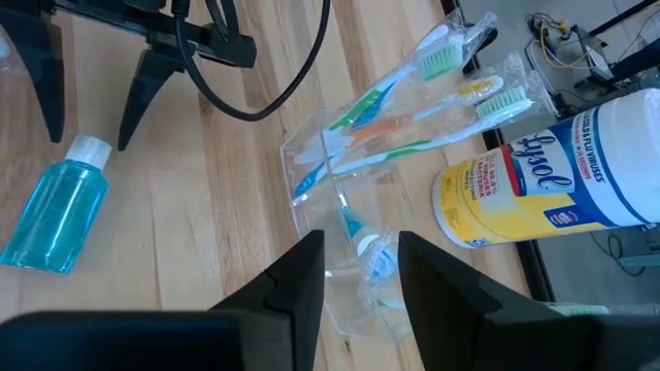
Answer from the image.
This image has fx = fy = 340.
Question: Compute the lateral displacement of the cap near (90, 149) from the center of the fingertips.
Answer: Left: 17.3 cm

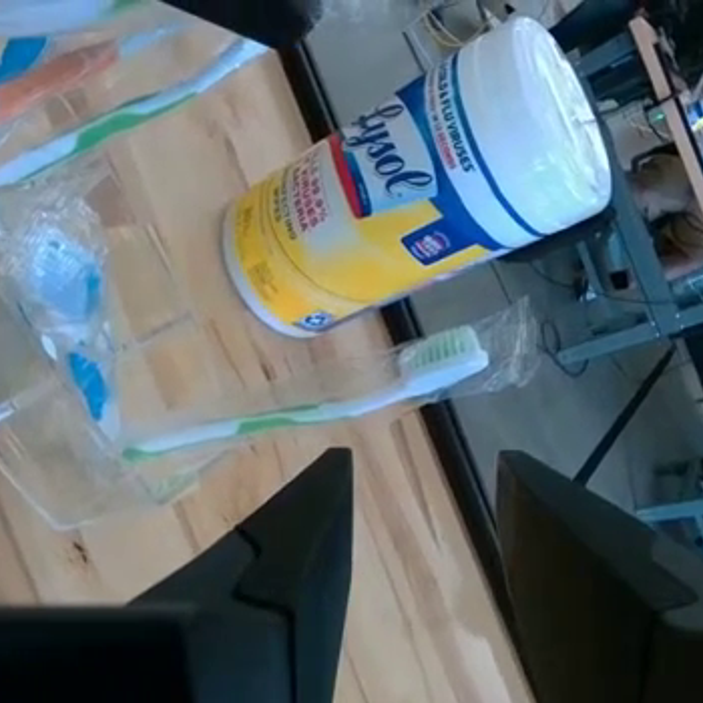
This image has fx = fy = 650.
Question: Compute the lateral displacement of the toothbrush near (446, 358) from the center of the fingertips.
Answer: Right: 1.6 cm

